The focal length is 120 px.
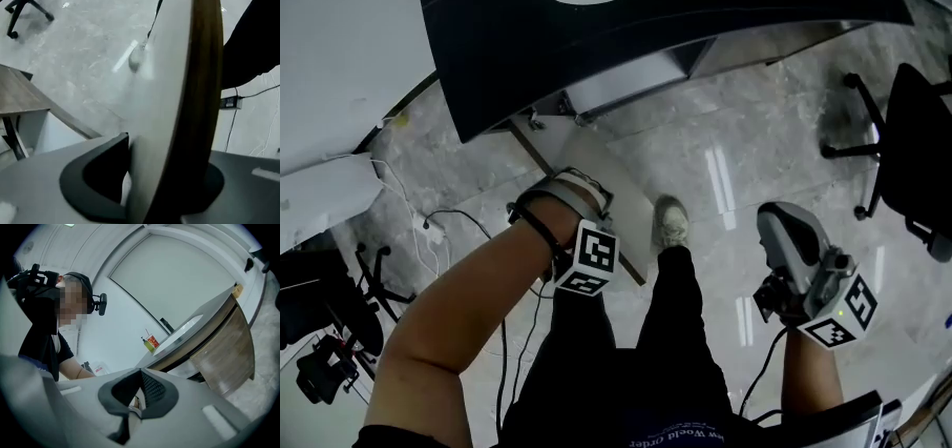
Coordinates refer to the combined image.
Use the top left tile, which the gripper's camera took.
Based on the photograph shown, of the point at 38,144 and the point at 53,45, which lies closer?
the point at 38,144

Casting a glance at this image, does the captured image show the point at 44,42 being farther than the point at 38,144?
Yes

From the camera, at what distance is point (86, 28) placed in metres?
0.693

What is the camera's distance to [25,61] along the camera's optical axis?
26.85 inches

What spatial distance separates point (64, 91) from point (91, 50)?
35.0cm

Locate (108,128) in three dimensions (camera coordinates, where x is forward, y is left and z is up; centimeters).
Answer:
(76.4, 19.8, -11.2)

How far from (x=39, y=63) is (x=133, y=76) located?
739 mm

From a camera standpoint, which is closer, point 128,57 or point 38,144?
point 38,144

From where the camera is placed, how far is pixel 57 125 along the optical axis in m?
0.483

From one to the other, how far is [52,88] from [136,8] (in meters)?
0.889

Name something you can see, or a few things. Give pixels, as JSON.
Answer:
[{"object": "thin panel", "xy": [178, 75]}]

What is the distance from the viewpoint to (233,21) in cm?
79.0

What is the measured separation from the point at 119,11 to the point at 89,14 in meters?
0.246

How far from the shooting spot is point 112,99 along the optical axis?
0.754 metres

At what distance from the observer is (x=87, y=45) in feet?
2.321

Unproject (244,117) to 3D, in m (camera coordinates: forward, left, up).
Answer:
(0.853, -0.868, -0.101)

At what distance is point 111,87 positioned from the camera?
2.451 ft

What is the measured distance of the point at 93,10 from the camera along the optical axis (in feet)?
2.222
